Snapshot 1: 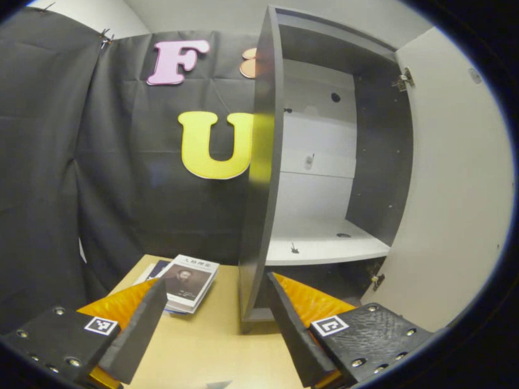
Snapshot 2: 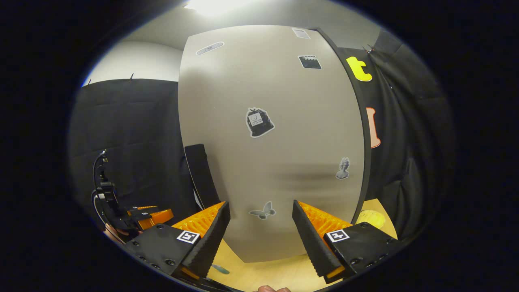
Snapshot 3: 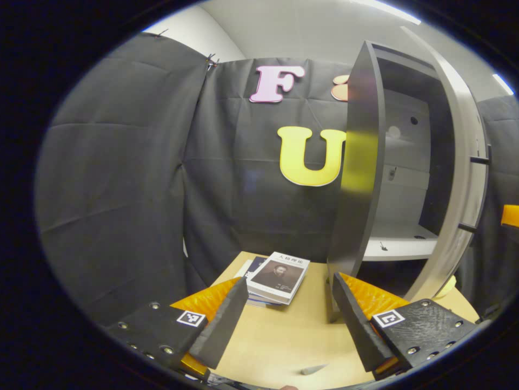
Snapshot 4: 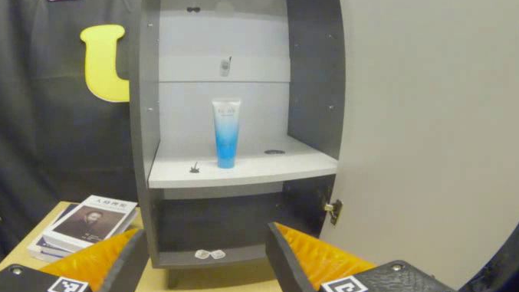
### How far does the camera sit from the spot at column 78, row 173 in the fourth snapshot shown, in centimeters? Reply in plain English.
72.0 cm.

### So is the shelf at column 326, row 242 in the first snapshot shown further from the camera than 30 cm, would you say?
Yes

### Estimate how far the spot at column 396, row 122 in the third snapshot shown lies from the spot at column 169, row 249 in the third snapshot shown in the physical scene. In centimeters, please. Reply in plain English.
Just about 125.7 cm.

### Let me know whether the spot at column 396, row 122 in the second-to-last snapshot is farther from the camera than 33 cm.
Yes

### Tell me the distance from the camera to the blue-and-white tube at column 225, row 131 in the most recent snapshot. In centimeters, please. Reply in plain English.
That's 43.1 cm.

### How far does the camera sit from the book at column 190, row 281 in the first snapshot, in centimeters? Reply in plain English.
Roughly 55.7 cm from the viewpoint.

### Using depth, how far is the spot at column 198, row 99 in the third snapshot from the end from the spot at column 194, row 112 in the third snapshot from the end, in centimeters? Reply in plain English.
roughly 3.5 cm

